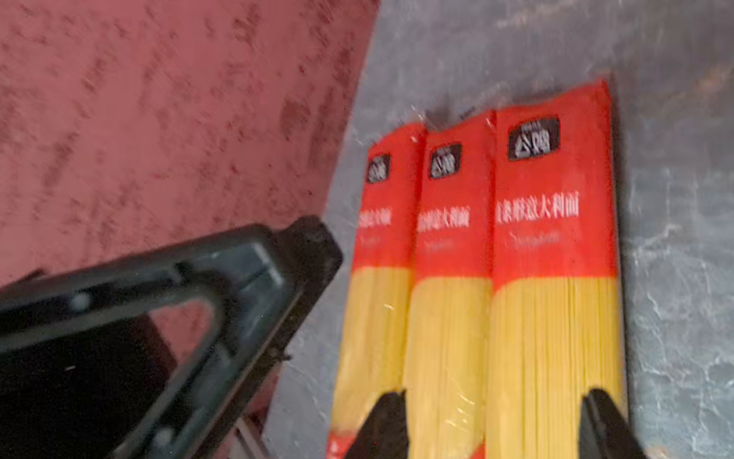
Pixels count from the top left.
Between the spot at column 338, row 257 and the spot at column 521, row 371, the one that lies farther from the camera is the spot at column 521, row 371.
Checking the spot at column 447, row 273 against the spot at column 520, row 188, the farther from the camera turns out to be the spot at column 447, row 273.
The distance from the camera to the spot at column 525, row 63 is 35.0 cm.
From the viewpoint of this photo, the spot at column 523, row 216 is 29.6 cm away.
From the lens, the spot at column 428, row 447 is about 34.3 cm away.
